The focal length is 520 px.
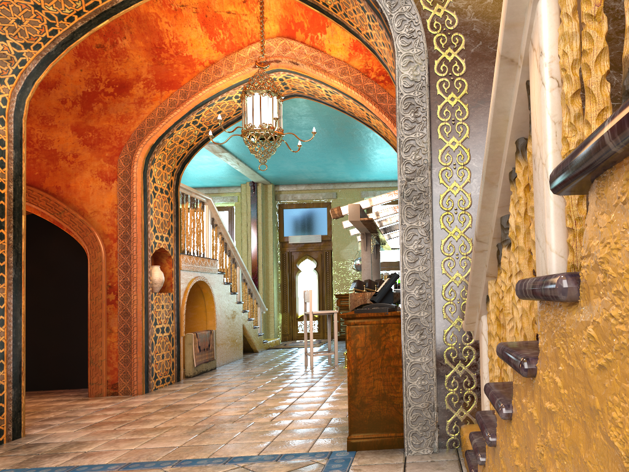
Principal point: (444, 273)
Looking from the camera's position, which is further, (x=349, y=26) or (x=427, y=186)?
(x=349, y=26)

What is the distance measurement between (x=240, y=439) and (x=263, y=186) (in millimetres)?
11243

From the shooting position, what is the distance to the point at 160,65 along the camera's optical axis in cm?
709

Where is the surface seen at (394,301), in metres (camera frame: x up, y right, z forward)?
(-0.66, -1.08, 12.45)

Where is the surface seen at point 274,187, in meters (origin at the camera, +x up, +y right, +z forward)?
(2.42, -4.73, 14.79)

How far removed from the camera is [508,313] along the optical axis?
2.09m

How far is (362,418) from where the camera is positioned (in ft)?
13.0

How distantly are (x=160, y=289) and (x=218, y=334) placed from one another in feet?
7.46

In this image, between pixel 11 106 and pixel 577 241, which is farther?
pixel 11 106

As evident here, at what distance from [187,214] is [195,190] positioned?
1.40ft

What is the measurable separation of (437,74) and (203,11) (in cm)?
456

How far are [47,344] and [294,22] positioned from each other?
229 inches

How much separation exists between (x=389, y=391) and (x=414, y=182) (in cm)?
159

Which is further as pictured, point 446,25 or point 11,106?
point 11,106

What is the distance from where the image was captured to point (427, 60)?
3.92m

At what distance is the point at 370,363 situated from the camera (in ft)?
13.1

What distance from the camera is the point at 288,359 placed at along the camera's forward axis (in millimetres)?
10360

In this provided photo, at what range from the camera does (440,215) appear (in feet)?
13.0

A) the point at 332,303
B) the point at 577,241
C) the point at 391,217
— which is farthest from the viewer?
the point at 332,303

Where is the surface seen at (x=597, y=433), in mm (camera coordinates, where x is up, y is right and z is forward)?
(-252, 251, 823)

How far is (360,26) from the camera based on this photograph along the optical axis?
4763 mm

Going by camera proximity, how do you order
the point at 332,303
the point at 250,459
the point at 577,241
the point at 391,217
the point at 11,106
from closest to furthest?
the point at 577,241 < the point at 250,459 < the point at 11,106 < the point at 391,217 < the point at 332,303

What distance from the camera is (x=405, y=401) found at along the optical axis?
3.85m
